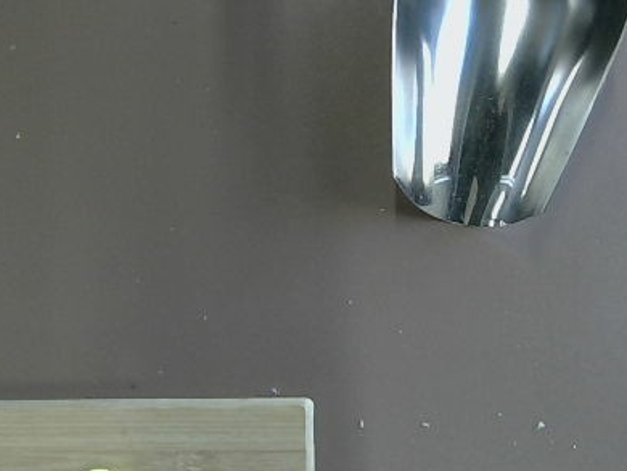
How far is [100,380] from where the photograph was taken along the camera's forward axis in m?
0.359

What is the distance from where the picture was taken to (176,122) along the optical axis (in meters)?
0.359

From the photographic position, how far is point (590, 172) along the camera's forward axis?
33.1 centimetres

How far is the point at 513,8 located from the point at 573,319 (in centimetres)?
14.1

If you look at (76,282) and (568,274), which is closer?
(568,274)

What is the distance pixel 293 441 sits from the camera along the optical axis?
0.331 m

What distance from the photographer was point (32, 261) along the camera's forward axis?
0.365 metres

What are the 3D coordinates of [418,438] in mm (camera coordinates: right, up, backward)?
(48, -93, -337)

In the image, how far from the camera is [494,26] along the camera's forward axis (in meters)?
0.315

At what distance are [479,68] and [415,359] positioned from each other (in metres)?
0.134

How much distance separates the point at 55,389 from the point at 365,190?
17.2cm

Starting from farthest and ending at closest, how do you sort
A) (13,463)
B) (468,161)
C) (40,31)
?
(40,31)
(13,463)
(468,161)

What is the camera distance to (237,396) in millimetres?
349

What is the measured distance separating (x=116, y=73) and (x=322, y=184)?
0.112 meters

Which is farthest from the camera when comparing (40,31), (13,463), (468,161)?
(40,31)

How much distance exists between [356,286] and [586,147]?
0.408 feet

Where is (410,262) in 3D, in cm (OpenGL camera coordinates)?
(4.5, -1.3, -34.1)

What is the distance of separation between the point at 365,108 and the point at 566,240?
11.1 centimetres

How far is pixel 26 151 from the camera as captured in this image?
1.207ft

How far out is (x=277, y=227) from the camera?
350 mm

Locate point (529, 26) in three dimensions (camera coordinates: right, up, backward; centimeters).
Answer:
(9.3, 9.0, -31.2)

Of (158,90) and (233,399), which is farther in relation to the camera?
(158,90)

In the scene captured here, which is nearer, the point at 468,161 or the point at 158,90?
the point at 468,161
